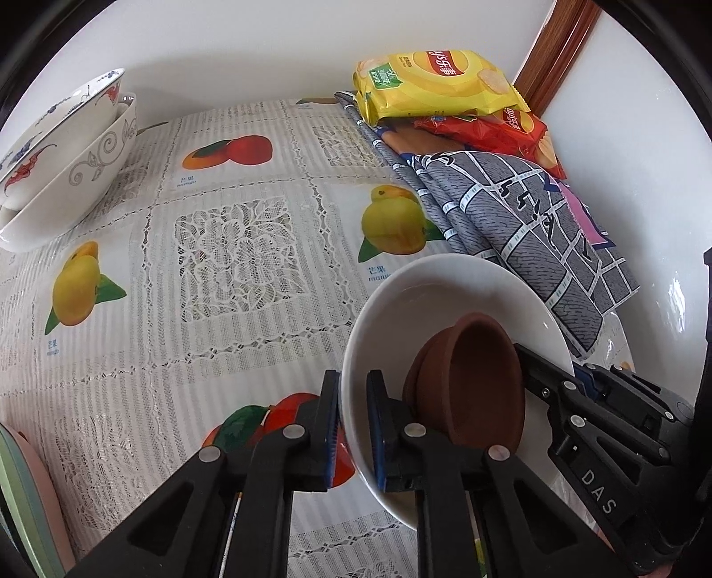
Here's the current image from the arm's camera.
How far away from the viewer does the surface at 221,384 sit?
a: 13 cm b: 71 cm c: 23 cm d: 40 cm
a
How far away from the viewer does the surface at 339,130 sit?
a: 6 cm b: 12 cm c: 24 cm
c
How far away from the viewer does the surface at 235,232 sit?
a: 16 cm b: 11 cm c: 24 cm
a
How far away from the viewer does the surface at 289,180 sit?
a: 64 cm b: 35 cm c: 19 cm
c
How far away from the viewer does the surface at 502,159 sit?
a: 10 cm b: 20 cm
b
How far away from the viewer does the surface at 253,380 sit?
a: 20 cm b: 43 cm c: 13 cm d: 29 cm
c
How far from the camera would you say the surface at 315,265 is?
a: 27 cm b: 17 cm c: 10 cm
b
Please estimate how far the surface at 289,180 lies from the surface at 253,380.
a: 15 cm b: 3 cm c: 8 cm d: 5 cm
a
